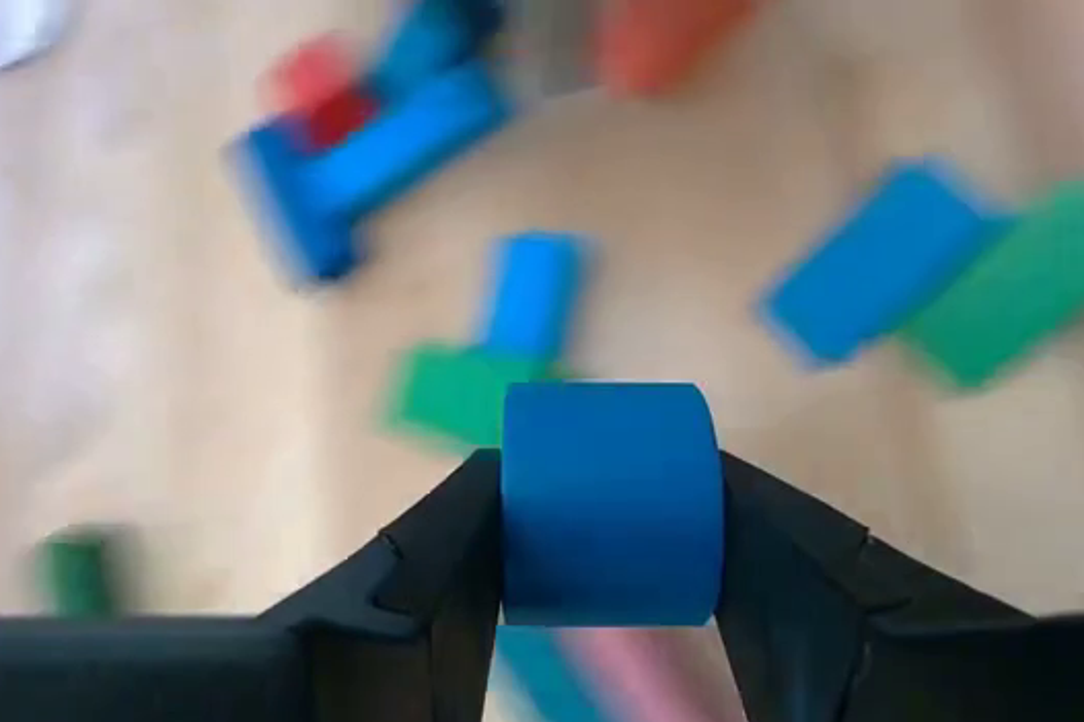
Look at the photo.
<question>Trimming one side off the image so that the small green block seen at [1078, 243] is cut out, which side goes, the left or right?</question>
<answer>Right.</answer>
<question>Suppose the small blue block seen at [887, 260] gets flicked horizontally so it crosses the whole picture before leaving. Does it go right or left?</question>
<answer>Left.</answer>
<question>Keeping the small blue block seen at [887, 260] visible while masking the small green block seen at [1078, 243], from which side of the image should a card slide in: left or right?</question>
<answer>Right.</answer>
